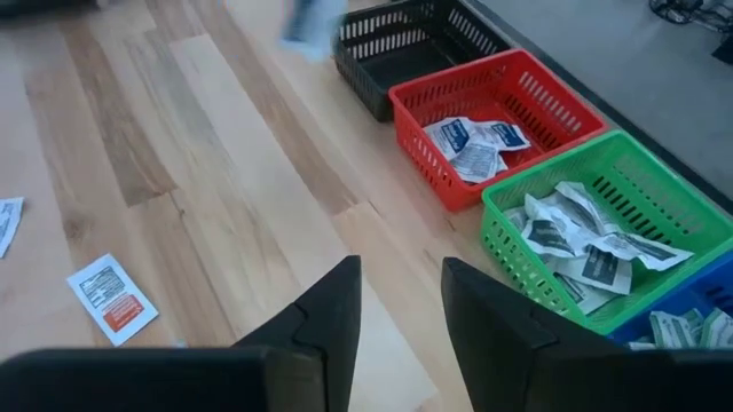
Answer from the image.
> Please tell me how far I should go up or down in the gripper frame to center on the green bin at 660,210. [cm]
5.0 cm down
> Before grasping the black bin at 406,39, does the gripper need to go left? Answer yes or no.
no
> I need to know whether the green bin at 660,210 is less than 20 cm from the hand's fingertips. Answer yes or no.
no
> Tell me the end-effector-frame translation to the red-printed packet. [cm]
18.0 cm to the left, 9.3 cm down, 11.5 cm forward
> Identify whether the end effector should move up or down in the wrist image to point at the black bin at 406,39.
up
